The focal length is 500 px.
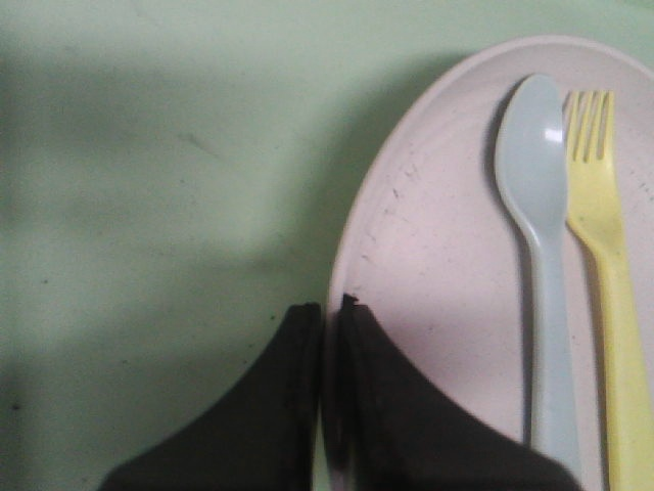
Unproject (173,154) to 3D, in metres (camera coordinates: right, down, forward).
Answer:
(-0.042, -0.018, 0.137)

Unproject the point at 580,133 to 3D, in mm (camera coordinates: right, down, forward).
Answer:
(89, -31, 178)

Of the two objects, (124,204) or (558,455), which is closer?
(124,204)

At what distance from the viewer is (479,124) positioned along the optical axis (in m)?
0.167

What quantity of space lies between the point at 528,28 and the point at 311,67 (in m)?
0.113

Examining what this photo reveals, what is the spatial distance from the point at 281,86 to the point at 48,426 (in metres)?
0.109

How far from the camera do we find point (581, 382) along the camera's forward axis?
0.180 meters

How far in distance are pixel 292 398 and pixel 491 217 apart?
0.112m

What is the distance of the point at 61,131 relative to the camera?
12.5 cm

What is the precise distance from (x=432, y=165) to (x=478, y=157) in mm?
20

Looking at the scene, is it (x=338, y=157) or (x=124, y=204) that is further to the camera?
(x=338, y=157)

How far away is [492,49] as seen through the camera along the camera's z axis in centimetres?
15.0

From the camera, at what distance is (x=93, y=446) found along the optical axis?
117 mm

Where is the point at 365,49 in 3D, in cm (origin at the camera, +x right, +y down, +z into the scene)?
(1.3, -6.0, 17.4)

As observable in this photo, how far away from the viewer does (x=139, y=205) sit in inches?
5.13

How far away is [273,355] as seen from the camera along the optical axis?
9.1cm

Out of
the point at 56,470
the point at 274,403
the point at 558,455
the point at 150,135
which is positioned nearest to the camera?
the point at 274,403

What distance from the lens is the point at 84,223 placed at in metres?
0.124

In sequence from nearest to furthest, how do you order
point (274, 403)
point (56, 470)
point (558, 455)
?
point (274, 403) → point (56, 470) → point (558, 455)

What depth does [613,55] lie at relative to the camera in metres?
0.169

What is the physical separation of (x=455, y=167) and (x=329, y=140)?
41 millimetres
